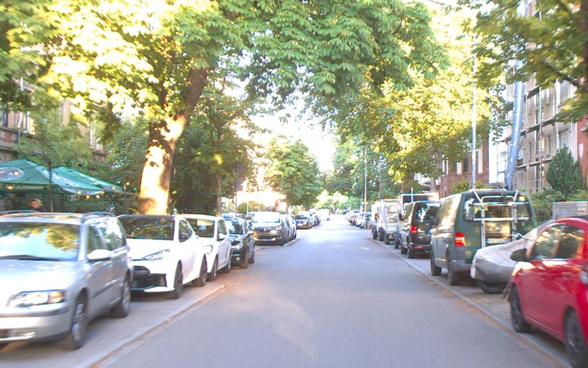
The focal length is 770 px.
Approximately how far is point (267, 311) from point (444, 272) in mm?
9097

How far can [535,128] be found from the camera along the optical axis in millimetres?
43690

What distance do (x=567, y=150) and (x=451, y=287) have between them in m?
20.5

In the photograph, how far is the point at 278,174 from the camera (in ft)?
261

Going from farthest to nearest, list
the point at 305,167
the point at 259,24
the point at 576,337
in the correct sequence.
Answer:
the point at 305,167 → the point at 259,24 → the point at 576,337

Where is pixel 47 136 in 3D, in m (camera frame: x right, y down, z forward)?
(-11.15, -2.04, 36.12)

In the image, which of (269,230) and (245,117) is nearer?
(245,117)

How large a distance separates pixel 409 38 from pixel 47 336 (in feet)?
48.1

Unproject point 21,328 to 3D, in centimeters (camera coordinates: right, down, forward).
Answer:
(-271, 137, 789)

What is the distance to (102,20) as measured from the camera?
14.6m

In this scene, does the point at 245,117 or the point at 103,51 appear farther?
the point at 245,117

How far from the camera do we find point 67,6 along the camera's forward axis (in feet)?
48.8

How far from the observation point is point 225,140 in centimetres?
3362

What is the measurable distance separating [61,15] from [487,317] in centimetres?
946

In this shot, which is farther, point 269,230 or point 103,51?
point 269,230

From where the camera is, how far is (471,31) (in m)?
14.2

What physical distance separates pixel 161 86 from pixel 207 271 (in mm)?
5401

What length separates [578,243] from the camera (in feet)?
24.8

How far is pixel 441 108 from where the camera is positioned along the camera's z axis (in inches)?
1483

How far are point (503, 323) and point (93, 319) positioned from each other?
5412 millimetres

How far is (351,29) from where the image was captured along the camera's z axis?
1799cm

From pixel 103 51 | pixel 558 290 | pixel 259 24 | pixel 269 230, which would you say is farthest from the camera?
pixel 269 230

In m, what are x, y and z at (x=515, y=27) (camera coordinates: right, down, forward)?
(4.52, -3.03, 15.41)
